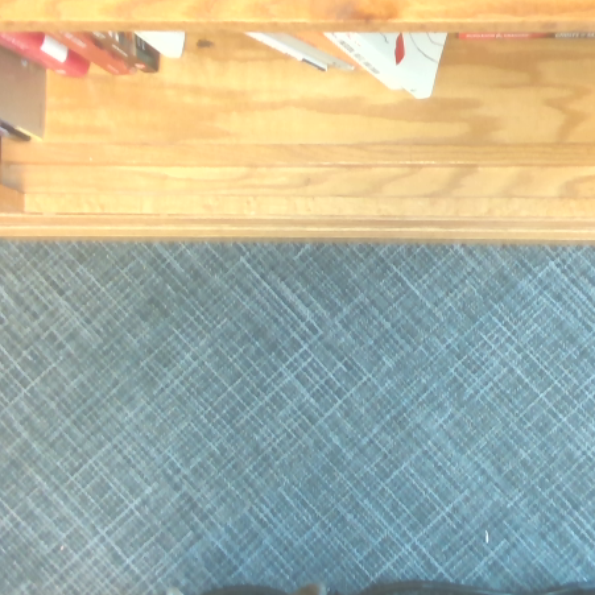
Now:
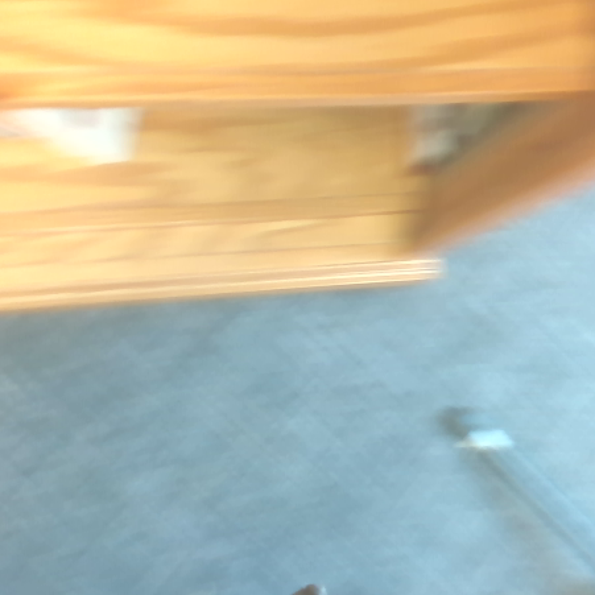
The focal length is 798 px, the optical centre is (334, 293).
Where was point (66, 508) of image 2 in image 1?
[348, 433]
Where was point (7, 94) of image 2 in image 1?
[383, 16]
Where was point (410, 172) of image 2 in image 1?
out of view
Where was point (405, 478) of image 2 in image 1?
out of view
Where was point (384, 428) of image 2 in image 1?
out of view
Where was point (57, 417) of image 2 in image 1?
[346, 346]
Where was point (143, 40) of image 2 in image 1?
out of view
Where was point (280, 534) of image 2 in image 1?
[554, 495]
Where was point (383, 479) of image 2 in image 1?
out of view
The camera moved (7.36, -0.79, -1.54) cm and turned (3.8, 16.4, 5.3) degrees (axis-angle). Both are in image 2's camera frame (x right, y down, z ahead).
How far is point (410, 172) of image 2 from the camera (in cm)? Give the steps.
Same point in image 1: out of view, so can't triangulate
Depth by eye ≈ 91.6 cm
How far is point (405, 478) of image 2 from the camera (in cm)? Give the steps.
Same point in image 1: out of view, so can't triangulate
Depth by eye ≈ 103.6 cm
